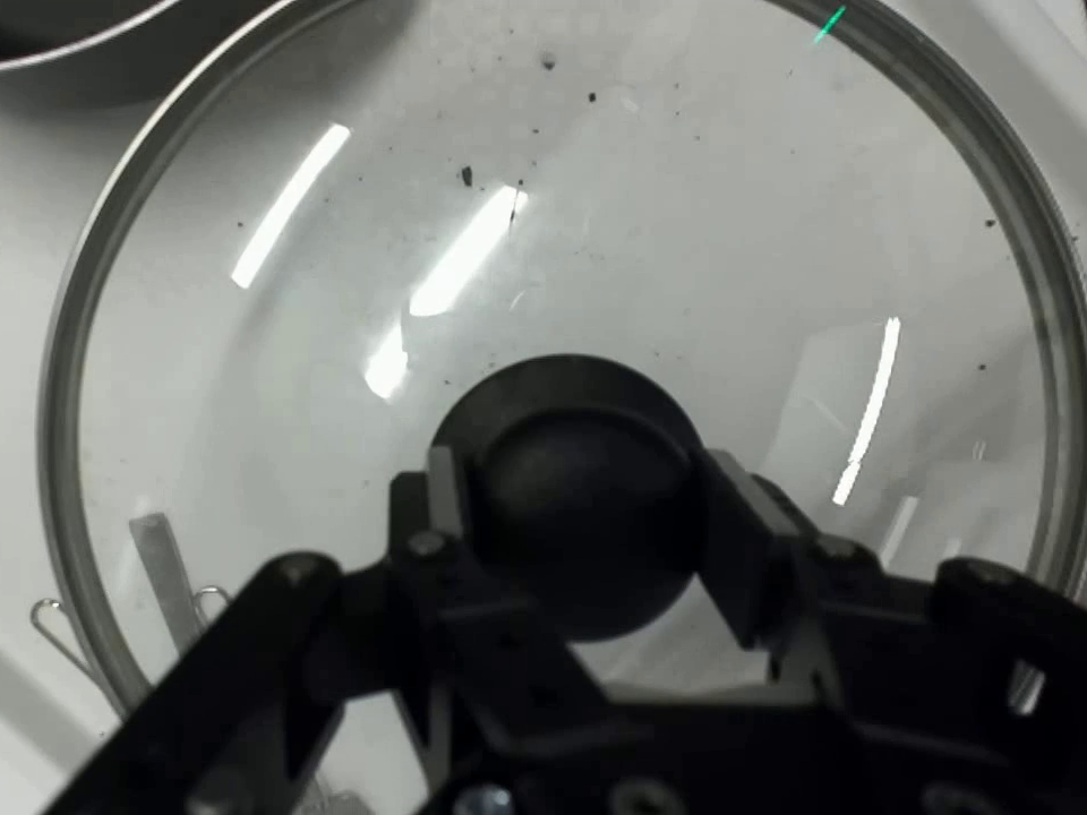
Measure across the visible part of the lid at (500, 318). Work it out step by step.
True size ≈ 23.7 cm
Endpoints: (46, 375), (1070, 247)
Size in pixels = √((1070 − 46)² + (375 − 247)²) = 1032 px
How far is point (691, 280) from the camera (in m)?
0.299
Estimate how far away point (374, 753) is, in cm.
35.7
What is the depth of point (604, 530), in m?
0.148
